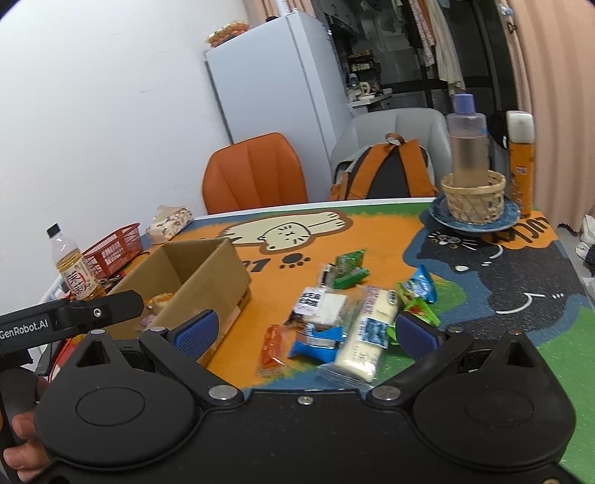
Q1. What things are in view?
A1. Snack packets, a cardboard box, bottles, baskets, chairs, a backpack and a fridge

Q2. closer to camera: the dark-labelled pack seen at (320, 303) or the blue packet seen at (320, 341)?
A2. the blue packet

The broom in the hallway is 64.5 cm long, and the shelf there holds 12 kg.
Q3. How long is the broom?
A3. 64.5 cm

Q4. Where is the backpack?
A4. The backpack is on the grey chair behind the table.

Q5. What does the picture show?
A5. A black gripper faces a table with a colourful cartoon cover, holding snack packets, an open cardboard box and bottles, with chairs and a fridge behind.

